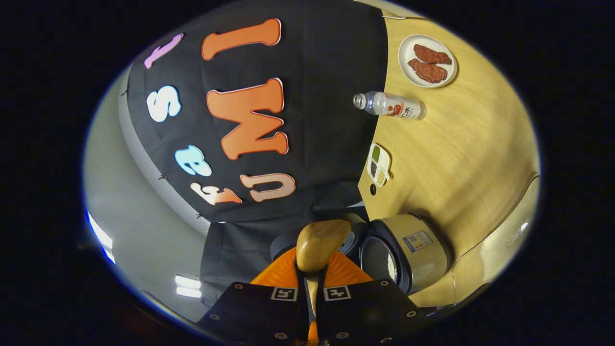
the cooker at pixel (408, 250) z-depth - 19.8 cm.
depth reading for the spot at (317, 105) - 52.2 cm.
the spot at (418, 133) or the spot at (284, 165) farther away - The spot at (284, 165).
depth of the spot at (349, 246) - 36.0 cm.
